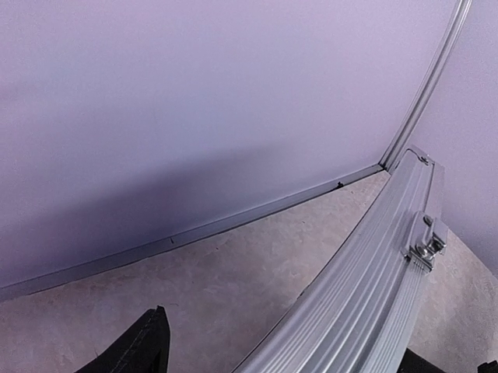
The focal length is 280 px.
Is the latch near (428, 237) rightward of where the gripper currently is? Yep.
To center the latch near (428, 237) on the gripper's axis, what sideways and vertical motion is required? Right: 2.6 inches and up: 1.2 inches.
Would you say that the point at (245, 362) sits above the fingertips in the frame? Nope.
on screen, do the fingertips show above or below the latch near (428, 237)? Below.
